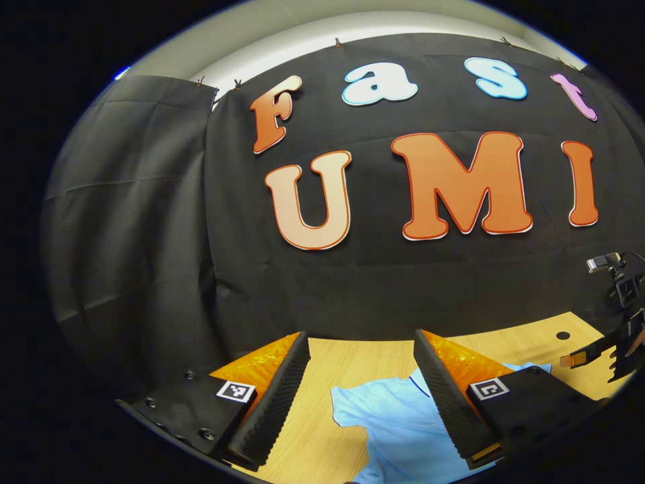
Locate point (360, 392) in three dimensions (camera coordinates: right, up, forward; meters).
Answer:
(0.073, -0.420, 0.401)

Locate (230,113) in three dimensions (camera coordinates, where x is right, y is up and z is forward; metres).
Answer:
(-0.482, 0.692, 0.792)

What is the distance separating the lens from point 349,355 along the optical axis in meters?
0.581

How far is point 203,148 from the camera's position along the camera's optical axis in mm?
775

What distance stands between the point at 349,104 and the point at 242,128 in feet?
1.593

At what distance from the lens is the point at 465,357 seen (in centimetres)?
8.7

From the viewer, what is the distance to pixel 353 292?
63.5 cm

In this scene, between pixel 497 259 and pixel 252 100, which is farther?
pixel 252 100

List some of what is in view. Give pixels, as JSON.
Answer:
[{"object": "shirt", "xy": [387, 417]}]

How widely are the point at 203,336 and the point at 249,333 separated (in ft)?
0.678

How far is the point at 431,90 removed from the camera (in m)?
0.435

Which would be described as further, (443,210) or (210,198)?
(210,198)

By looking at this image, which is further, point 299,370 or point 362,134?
point 362,134

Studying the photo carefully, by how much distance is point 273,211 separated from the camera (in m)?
0.726

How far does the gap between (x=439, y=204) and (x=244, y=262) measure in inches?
27.14

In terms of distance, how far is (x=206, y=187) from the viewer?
77.2 centimetres

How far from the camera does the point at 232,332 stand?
74.0 cm

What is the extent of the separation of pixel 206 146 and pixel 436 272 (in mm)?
1064
